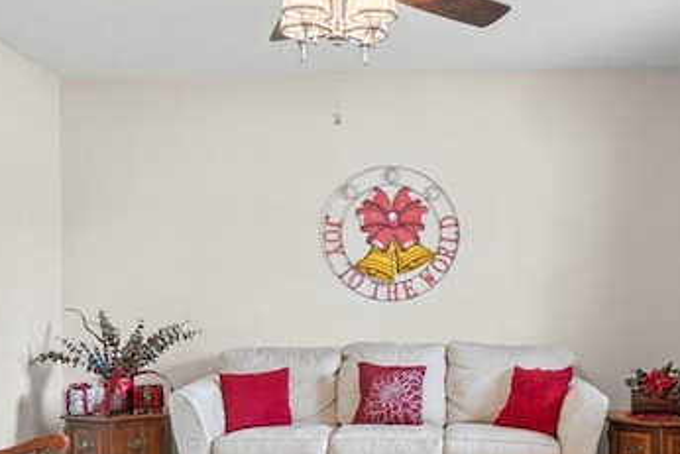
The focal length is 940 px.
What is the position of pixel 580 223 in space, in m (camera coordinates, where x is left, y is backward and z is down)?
(-1.49, -5.77, -0.02)

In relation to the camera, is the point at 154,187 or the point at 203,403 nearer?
the point at 203,403

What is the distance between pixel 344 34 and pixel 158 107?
3307 millimetres

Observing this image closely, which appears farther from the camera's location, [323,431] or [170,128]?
[170,128]

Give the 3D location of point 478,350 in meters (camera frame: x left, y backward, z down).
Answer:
(-0.83, -5.55, 0.74)

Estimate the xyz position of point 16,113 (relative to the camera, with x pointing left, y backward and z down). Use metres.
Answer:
(1.85, -5.54, -0.65)

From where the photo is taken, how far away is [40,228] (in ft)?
19.1

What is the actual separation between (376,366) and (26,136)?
246cm

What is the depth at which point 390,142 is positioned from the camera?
594 centimetres

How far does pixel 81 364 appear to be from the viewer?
586 centimetres

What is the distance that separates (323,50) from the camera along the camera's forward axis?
5430 mm

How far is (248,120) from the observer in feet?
19.9

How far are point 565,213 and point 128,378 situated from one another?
2.81 metres

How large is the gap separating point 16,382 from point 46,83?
6.10ft

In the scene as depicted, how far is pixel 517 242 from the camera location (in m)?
5.81

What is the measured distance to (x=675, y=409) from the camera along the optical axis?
4.99 m

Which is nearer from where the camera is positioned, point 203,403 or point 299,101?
point 203,403

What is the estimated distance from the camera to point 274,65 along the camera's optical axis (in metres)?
5.77

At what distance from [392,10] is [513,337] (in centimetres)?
336

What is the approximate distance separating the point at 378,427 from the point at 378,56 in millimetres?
2133

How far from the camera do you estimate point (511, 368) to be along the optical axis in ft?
17.9
